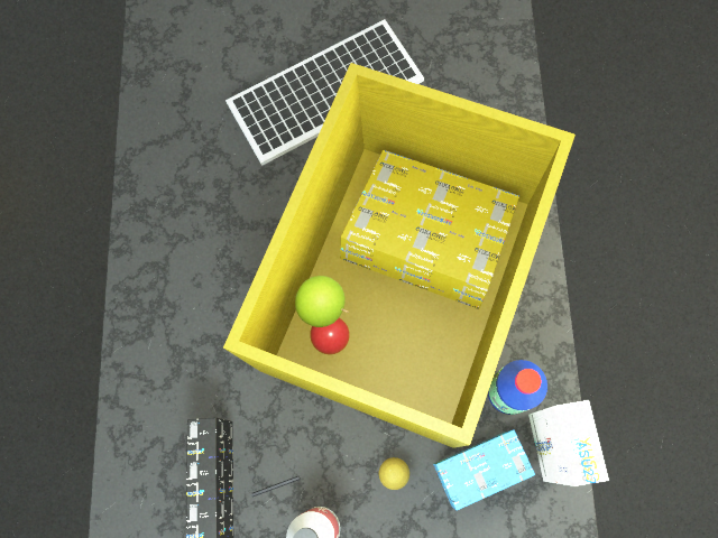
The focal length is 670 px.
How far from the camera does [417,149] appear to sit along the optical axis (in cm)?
100.0

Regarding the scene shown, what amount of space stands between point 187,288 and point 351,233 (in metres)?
0.28

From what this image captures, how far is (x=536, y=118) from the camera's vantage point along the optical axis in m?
1.07

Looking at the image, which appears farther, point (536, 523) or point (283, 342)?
point (283, 342)

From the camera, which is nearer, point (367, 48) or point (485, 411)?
point (485, 411)

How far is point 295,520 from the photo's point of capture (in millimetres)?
823

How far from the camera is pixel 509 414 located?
94.3cm

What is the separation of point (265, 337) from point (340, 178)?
26.3 cm

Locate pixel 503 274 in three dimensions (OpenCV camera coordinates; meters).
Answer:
(0.217, 0.008, 1.004)

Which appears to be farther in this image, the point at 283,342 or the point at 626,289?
the point at 626,289

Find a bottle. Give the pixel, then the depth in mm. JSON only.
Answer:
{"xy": [517, 387], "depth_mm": 825}

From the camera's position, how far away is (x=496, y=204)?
965 mm

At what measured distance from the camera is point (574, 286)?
6.361 ft

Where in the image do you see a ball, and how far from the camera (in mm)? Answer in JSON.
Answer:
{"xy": [330, 337], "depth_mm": 936}

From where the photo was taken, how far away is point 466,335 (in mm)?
982

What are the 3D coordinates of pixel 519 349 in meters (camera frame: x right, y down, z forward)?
(0.236, 0.117, 0.975)

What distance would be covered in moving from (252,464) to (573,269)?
1.30m

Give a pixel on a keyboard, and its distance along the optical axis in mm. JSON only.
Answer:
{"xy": [312, 90], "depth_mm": 1091}

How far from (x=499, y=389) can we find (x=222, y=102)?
64.6 centimetres

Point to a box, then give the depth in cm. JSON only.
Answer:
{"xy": [568, 445], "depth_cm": 77.4}

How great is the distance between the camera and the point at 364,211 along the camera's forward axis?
95.1 centimetres
